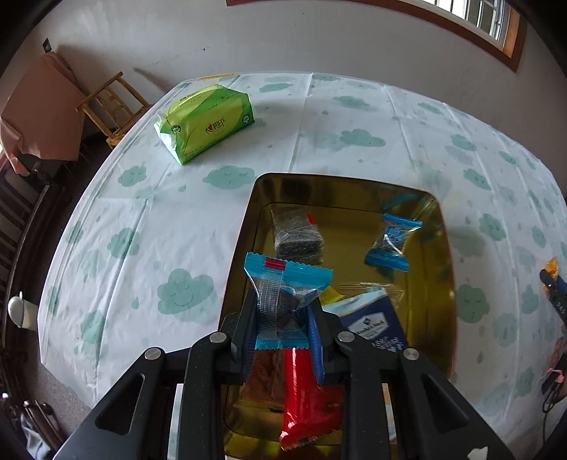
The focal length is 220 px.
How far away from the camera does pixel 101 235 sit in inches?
9.34

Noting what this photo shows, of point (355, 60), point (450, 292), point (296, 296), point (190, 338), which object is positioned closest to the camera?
point (296, 296)

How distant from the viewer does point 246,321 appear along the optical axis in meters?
0.09

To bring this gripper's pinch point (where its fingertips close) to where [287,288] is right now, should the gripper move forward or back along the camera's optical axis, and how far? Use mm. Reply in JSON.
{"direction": "back", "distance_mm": 28}

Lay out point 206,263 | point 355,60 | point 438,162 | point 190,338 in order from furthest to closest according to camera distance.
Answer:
point 355,60
point 438,162
point 206,263
point 190,338

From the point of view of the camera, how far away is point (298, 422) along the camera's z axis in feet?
0.36

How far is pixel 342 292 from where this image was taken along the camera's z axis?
17.9cm

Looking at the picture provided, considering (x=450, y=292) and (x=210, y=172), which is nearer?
(x=450, y=292)

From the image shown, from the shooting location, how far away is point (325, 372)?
6.5 centimetres

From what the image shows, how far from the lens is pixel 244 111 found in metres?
0.28

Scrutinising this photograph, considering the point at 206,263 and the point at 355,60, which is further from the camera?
the point at 355,60

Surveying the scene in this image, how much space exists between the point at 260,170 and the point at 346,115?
0.602 ft

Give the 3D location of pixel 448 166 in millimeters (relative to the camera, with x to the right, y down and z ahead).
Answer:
(253, -114, 249)

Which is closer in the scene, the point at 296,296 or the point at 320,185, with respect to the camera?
the point at 296,296

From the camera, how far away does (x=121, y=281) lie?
0.671 ft

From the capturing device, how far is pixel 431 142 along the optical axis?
0.895 feet

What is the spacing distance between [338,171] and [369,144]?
77mm

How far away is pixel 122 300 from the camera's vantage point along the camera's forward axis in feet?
0.64

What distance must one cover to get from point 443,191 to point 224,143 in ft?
1.03

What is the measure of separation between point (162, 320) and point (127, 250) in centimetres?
10.7

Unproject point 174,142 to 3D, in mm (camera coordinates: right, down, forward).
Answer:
(-145, -133, 246)

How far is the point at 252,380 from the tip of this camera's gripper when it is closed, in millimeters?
77

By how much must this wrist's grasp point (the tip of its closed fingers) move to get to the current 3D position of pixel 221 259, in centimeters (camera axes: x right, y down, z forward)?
(-6.0, -1.6, 7.9)

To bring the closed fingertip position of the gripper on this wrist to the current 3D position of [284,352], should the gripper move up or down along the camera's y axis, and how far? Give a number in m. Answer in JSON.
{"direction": "down", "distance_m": 0.050}

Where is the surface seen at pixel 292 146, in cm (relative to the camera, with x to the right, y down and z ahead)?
(1.3, -12.7, 27.3)

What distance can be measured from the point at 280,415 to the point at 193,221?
0.21m

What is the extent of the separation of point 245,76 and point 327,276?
1.727 feet
